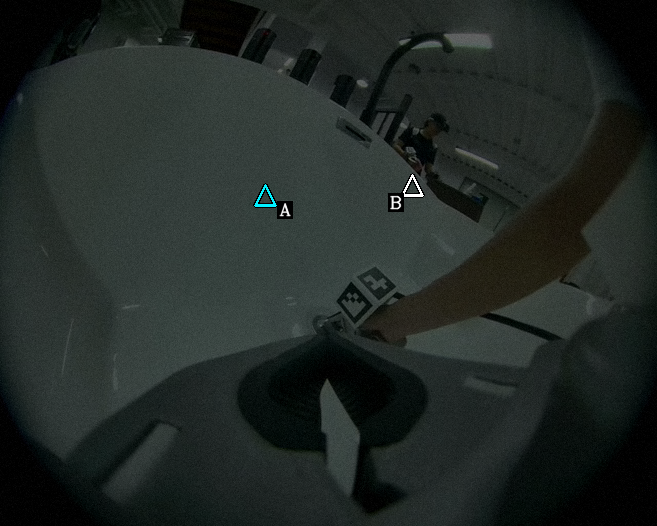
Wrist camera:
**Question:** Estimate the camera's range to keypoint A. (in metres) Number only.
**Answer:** 0.273

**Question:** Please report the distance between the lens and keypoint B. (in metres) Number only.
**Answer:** 0.498

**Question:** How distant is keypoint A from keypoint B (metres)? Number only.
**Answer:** 0.507

